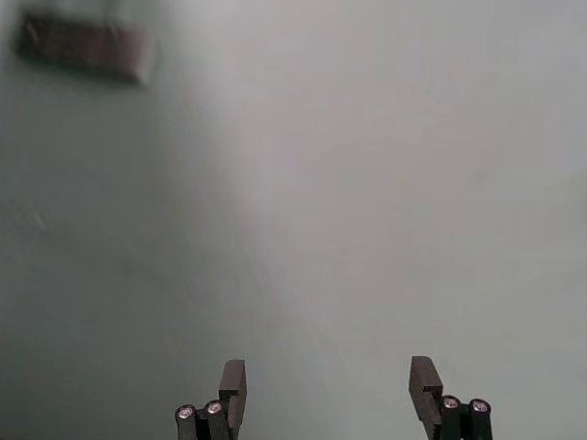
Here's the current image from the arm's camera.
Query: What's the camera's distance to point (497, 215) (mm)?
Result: Its depth is about 607 mm.
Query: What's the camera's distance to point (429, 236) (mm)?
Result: Its depth is about 626 mm.
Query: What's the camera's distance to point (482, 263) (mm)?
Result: Its depth is about 611 mm.
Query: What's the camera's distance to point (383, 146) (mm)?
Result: Its depth is about 639 mm.
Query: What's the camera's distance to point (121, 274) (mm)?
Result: Its depth is about 737 mm.
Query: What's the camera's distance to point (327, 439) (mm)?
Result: Its depth is about 658 mm.
